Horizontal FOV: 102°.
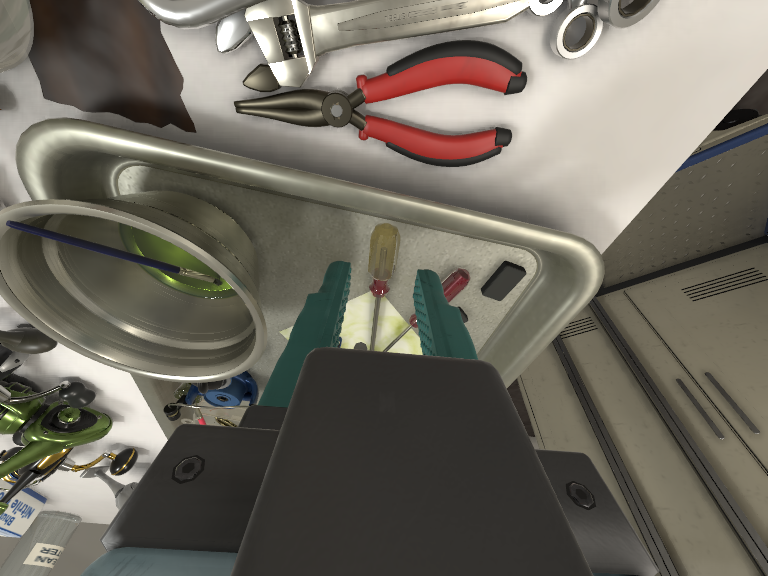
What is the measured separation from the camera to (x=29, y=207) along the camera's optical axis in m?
0.121

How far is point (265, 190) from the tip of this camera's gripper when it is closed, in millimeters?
87

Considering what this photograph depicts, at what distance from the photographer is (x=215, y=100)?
0.156 metres

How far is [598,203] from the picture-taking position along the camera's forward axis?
18.7 centimetres

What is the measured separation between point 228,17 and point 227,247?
3.83 inches

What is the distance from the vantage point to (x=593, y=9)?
124 mm

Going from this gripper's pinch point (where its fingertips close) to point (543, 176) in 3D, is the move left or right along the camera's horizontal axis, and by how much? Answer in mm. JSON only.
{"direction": "right", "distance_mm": 91}

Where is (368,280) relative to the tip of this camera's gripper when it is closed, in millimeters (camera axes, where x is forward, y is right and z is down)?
(60, -11, -1)

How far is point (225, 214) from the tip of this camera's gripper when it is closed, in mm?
101

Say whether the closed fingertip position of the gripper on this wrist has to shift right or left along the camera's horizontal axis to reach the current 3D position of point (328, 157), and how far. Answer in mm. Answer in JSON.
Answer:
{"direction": "left", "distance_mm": 30}

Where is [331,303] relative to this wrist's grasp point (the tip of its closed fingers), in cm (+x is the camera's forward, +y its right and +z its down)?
(-4.5, -2.0, 1.1)

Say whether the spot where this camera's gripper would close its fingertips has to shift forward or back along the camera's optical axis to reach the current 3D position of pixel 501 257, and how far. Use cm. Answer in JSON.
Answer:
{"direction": "forward", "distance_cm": 4.3}

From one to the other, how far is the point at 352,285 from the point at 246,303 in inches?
3.59

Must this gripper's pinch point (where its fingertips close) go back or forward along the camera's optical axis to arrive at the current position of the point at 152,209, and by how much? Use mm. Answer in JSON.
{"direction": "back", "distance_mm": 28}

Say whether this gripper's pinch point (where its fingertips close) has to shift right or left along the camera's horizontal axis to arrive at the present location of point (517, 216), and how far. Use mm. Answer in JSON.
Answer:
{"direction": "right", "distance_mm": 83}

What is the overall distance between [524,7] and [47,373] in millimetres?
502

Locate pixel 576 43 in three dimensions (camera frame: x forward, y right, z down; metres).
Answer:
(0.137, 0.084, -0.106)

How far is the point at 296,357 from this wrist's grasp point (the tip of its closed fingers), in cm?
8.3

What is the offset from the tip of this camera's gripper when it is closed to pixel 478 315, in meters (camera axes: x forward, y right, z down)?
(0.082, 0.076, 0.026)

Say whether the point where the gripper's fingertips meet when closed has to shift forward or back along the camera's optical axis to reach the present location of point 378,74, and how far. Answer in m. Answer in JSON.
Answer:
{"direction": "back", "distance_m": 0.022}
